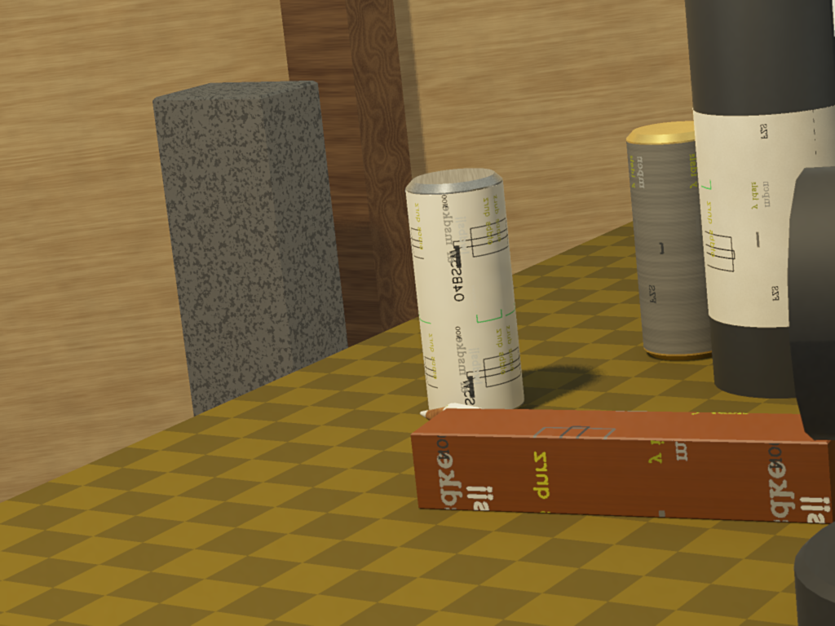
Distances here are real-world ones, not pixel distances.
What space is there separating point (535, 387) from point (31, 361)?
2.566 m

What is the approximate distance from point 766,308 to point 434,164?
2.576m

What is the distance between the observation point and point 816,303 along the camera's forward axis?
818 mm

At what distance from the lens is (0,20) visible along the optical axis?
11.961 feet

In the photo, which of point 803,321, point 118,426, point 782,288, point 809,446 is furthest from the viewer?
point 118,426

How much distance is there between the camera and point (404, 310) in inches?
141.27

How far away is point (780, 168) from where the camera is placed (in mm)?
1198

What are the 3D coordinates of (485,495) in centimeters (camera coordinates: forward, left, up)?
(108.9, -3.3, -8.8)

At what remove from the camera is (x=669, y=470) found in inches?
41.21

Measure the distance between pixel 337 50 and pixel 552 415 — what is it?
240.3 cm

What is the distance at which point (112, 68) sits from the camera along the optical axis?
3.683 m

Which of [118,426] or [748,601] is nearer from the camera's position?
[748,601]

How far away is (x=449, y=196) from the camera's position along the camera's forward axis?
1210 mm

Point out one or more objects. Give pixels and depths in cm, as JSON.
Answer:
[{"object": "can", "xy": [465, 288], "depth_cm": 122.1}]

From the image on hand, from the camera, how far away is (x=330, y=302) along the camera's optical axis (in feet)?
9.861

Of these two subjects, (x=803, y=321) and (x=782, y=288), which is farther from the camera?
(x=782, y=288)

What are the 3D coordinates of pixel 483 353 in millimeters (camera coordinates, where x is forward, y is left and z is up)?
(1230, -36, -22)

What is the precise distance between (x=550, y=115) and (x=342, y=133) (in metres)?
0.451
